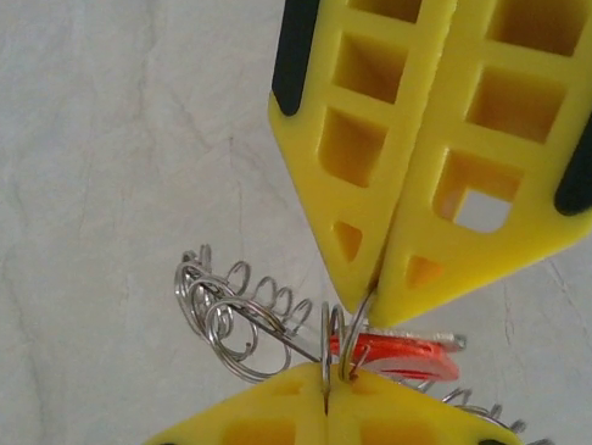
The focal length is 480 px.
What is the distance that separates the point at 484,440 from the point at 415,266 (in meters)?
0.025

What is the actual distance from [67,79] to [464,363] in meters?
0.369

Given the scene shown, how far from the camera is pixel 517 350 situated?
0.256m

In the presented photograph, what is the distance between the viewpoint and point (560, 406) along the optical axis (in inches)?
9.57

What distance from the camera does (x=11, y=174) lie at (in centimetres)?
38.0

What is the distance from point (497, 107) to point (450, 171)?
0.036ft

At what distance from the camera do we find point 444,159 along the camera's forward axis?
0.208ft

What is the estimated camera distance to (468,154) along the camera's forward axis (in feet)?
0.202

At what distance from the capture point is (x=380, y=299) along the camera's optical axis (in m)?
0.074

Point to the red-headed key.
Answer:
(403, 357)

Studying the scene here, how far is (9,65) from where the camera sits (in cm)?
42.0

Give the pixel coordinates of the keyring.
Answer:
(227, 318)

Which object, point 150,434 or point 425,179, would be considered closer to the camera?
point 425,179

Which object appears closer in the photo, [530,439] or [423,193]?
[423,193]

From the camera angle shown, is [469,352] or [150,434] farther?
[150,434]

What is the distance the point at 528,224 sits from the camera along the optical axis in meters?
0.060

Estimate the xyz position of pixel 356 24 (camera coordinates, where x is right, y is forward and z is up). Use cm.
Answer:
(0.8, 6.5, 2.7)

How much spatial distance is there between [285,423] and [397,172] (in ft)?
0.132

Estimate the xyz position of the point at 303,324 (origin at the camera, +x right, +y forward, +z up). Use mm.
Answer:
(5, 289, -61)
